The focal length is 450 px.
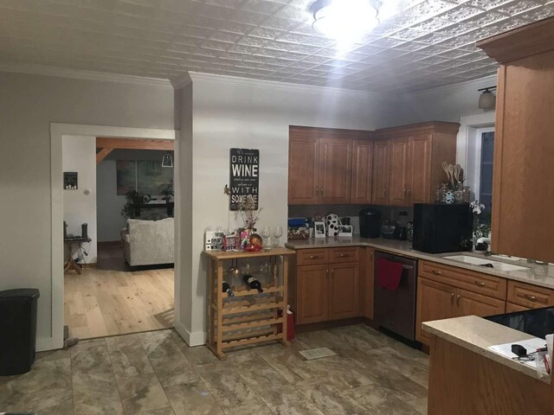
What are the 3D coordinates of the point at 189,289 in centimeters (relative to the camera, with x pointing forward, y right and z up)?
(435, -84, -78)

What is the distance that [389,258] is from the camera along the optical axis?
4398 mm

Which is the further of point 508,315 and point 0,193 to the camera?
point 0,193

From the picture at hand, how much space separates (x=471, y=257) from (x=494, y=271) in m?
0.73

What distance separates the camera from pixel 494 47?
1710 millimetres

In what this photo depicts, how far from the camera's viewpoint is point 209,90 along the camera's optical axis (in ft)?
13.7

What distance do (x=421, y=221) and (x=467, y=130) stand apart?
3.49ft

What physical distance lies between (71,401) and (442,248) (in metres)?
3.25

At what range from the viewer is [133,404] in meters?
3.15

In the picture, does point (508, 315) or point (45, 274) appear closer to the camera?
point (508, 315)

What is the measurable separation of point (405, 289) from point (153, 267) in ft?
15.5

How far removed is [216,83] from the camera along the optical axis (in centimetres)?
420

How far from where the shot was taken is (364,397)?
3.27m

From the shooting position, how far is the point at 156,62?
12.2 feet

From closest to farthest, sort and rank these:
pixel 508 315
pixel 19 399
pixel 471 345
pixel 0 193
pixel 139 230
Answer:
pixel 471 345 → pixel 508 315 → pixel 19 399 → pixel 0 193 → pixel 139 230

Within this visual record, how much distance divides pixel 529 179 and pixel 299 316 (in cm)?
317

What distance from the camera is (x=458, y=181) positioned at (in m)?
4.38

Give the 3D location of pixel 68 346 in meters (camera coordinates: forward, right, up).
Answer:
(4.14, -1.89, -1.26)

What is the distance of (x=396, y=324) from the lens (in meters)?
4.35

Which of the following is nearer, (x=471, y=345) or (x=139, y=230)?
(x=471, y=345)

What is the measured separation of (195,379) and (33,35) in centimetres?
272

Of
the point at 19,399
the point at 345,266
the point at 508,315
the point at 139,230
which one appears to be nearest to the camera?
the point at 508,315

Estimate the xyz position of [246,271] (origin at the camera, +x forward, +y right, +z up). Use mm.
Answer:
(4387, -297, -622)
